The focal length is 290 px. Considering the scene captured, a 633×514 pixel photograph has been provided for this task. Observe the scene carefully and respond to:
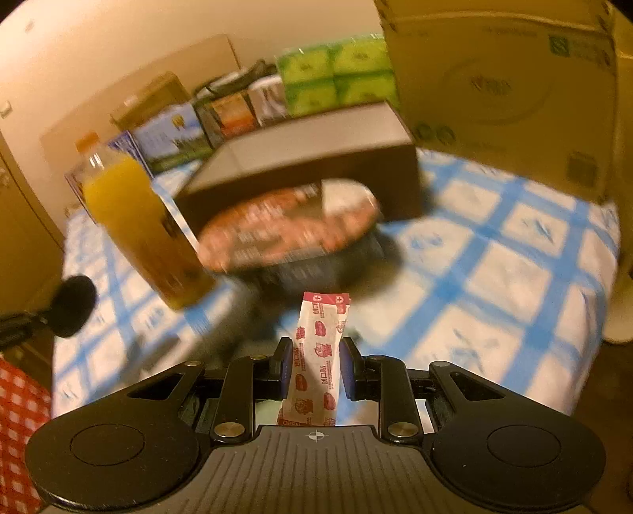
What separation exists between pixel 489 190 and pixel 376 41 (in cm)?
35.4

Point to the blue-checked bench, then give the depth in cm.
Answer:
[494, 285], 28.0 cm

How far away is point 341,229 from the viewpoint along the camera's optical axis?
0.280 metres

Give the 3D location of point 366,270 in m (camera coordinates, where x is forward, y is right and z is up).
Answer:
(0.339, 0.058, 0.004)

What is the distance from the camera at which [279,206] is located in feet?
1.117

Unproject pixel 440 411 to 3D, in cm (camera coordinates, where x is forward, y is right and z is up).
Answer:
(7.2, 3.5, -3.9)

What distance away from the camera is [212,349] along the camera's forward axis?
1.073 feet

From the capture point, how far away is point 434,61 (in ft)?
1.198

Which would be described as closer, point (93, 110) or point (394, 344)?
point (394, 344)

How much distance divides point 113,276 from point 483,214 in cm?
68.0

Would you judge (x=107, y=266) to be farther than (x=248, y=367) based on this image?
Yes

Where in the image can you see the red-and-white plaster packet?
(318, 356)

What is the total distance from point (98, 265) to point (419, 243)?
704 millimetres

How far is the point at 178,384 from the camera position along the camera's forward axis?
0.244 feet

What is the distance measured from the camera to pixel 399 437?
0.180 ft

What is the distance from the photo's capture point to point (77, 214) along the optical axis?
107.2 cm

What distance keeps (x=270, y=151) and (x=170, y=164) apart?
0.563 m

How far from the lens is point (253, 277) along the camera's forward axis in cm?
30.0

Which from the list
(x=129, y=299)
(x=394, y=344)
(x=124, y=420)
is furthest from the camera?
(x=129, y=299)
